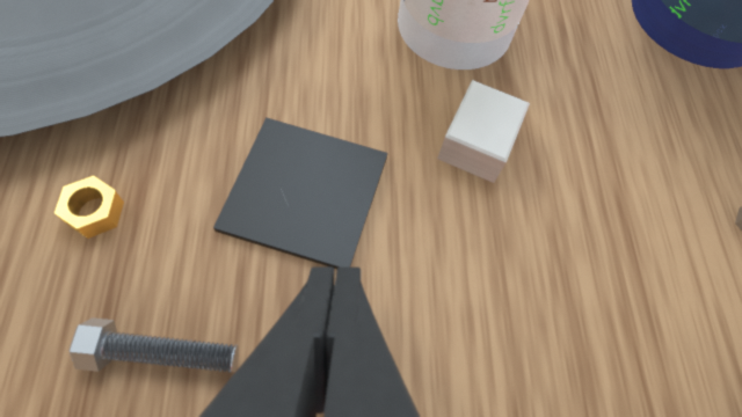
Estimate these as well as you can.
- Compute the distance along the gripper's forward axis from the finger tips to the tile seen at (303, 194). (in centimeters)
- About 2.8 cm, forward only.
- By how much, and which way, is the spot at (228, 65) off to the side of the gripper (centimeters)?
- It's 4.5 cm to the left.
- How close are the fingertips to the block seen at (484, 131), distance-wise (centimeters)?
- 7.5 cm, roughly.
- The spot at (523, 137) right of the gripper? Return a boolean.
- True
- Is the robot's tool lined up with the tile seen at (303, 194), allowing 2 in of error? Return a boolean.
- True
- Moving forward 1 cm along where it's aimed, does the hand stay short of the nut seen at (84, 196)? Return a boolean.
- True
